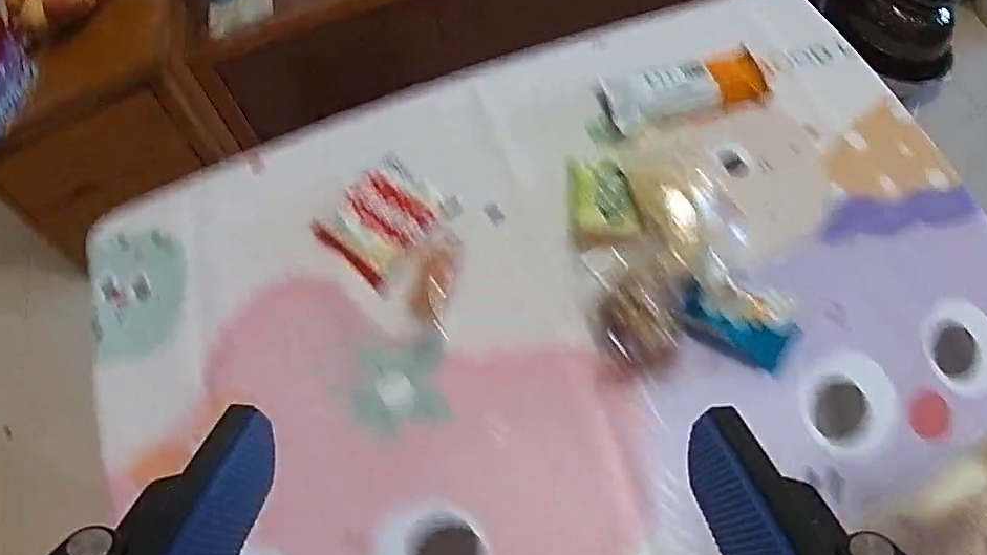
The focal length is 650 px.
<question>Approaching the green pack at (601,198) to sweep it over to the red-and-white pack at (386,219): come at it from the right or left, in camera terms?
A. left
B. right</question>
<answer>B</answer>
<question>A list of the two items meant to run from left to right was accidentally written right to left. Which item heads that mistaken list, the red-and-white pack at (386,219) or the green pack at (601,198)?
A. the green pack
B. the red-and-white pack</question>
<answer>A</answer>
